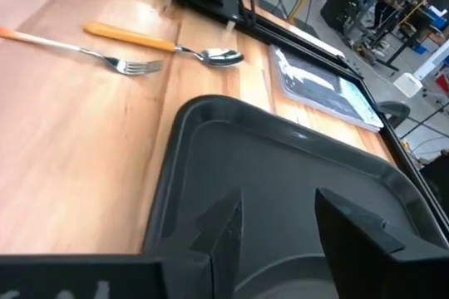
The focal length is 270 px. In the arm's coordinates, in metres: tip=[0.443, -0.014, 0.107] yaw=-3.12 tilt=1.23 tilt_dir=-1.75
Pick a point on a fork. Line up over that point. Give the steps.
Fork: pixel (118, 61)
Spot straight below the gripper: (189, 289)
Error right in the picture ~ -0.121 m
Error up in the picture ~ 0.201 m
Picture right, in the arm's axes = (cos(yaw), sin(yaw)) = (cos(-3.12), sin(-3.12)) = (-1.000, -0.022)
Picture up, in the arm's axes = (-sin(yaw), cos(yaw)) = (0.022, -1.000)
Move = error right * picture right + error up * picture up = -0.121 * (-1.000, -0.022) + 0.201 * (0.022, -1.000) = (0.125, -0.198) m
Goal = tip + move = (0.443, -0.014) + (0.125, -0.198) = (0.568, -0.212) m
Distance to move = sqrt(0.125**2 + (-0.198)**2) = 0.234 m
Lined up before the move (within 0.02 m)? 0.234 >= 0.02, so no
